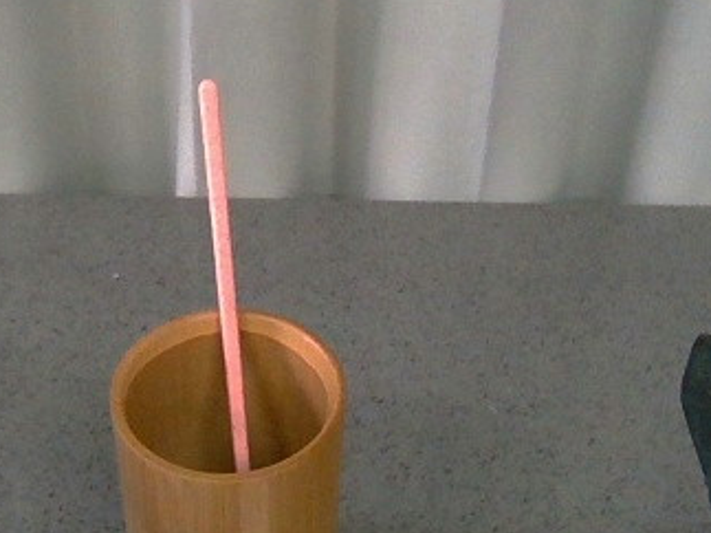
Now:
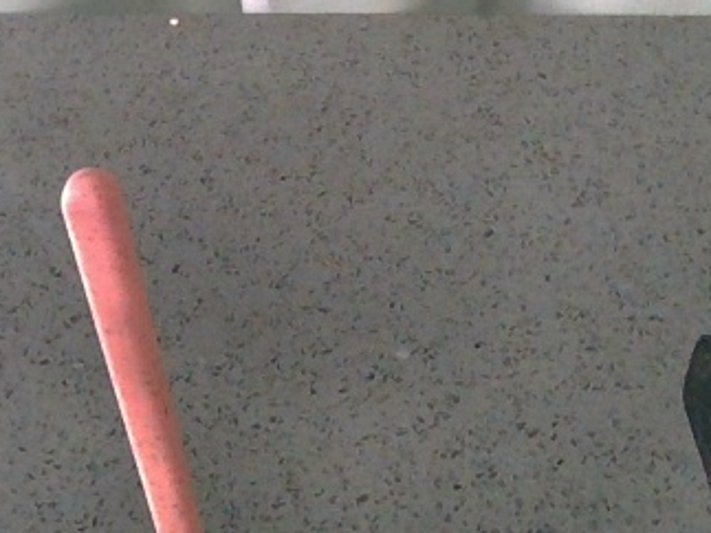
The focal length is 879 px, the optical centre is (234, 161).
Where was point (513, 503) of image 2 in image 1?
[371, 434]
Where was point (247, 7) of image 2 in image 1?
[180, 193]
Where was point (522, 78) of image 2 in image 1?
[362, 231]
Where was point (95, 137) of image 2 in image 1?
[81, 260]
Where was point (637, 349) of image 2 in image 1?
[439, 359]
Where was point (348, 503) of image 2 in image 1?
hidden
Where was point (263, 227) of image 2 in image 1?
[201, 306]
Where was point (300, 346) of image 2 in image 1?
hidden
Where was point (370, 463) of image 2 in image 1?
hidden
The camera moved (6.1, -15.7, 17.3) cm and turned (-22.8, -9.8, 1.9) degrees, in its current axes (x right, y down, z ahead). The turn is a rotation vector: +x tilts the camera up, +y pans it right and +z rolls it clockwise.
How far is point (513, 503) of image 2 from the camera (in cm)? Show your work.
Match in image 1: (371, 434)
Lens distortion: small
Without the rotation = (371, 434) rotated by (22.8, 9.8, -1.9) degrees = (527, 71)
Parallax in y = 71 - 503 = -432 px
Pixels from centre = 71 - 161 = -90 px
Depth = (focal length * move down - pixels from centre * move ahead) / parallax = (879 * (-15.7) - (-90) * 17.3) / (-432) = (-13800.3 - (-1557)) / (-432) = -12243.3 / (-432) = 28.3 cm
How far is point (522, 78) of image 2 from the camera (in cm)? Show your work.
Match in image 1: (362, 231)
Lens distortion: small
Without the rotation = (362, 231) rotated by (22.8, 9.8, -1.9) degrees = (530, -142)
Parallax in y = -142 - 78 = -220 px
Pixels from centre = -142 - 161 = -303 px
Depth = (focal length * move down - pixels from centre * move ahead) / parallax = (879 * (-15.7) - (-303) * 17.3) / (-220) = (-13800.3 - (-5241.9)) / (-220) = -8558.4 / (-220) = 38.9 cm
